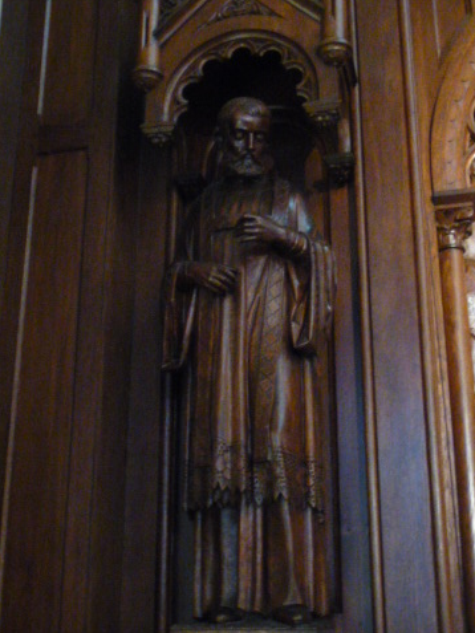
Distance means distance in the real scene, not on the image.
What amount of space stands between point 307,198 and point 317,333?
0.59 meters

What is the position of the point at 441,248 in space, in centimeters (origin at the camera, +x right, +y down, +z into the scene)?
(66, -22, 318)

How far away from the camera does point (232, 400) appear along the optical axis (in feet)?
8.94

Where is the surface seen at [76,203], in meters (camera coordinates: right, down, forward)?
(-0.49, -0.34, 3.02)

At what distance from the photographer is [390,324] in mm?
2827

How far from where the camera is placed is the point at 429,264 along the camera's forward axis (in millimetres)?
2925

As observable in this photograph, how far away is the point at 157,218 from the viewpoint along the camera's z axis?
325 centimetres

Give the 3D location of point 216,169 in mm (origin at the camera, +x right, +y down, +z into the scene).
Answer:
(-66, -476, 3197)

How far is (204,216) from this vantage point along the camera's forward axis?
3.05 meters

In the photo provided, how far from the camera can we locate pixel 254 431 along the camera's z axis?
270 centimetres

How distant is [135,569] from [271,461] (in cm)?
54

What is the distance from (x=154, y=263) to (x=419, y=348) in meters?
0.92

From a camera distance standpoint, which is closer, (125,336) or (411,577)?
(411,577)

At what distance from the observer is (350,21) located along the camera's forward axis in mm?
3148

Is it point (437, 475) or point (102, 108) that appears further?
point (102, 108)

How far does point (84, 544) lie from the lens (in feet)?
8.53

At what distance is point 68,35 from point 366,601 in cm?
204

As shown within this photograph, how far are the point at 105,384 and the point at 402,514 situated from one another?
904 mm

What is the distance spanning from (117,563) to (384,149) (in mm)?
1475

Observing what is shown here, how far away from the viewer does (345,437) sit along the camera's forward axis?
113 inches
